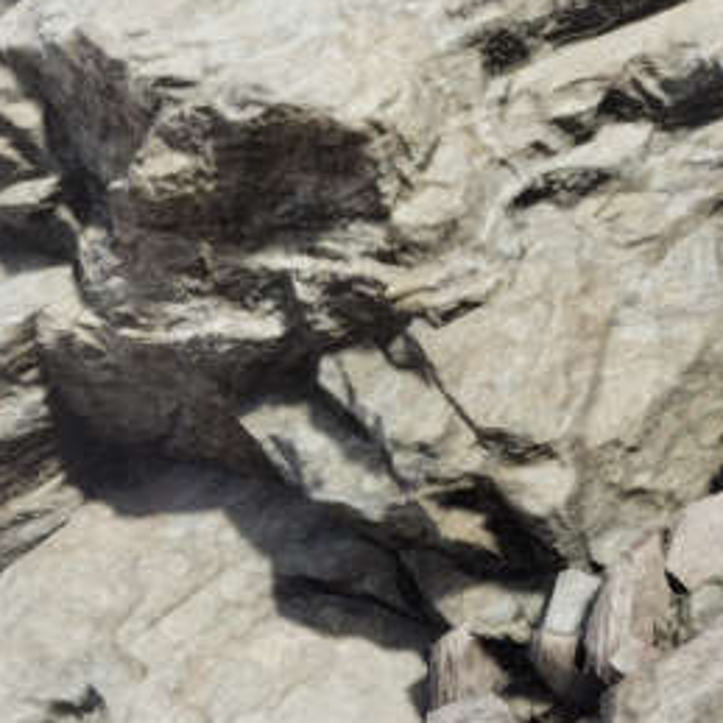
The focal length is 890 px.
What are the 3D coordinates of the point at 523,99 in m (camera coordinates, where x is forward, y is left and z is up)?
(6.98, -1.33, 2.13)

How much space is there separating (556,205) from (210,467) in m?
4.57

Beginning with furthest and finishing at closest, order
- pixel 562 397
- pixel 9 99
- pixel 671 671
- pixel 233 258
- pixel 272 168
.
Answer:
pixel 9 99 → pixel 233 258 → pixel 272 168 → pixel 562 397 → pixel 671 671

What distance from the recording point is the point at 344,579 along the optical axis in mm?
8544

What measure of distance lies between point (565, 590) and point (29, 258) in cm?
588

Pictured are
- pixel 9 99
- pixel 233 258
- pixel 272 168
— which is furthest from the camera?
pixel 9 99

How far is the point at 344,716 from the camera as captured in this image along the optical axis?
7.63 meters

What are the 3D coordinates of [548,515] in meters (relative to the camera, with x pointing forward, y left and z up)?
(6.39, -1.39, -1.10)

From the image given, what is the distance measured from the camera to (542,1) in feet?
22.5

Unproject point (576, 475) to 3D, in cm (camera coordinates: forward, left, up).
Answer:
(633, -158, -82)

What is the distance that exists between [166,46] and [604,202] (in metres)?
3.51

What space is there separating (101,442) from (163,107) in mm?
4399

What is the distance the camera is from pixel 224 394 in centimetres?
840

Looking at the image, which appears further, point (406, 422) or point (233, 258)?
point (233, 258)

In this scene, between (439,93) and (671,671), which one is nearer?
(671,671)

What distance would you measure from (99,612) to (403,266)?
5008mm

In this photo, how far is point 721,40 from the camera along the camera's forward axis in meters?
6.68

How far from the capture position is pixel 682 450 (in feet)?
21.7

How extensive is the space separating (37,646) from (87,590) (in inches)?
25.8

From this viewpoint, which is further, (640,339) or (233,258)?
(233,258)

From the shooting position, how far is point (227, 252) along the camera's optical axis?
7423mm

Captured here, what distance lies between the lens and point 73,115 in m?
7.94

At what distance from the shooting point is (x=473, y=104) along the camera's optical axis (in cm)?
705
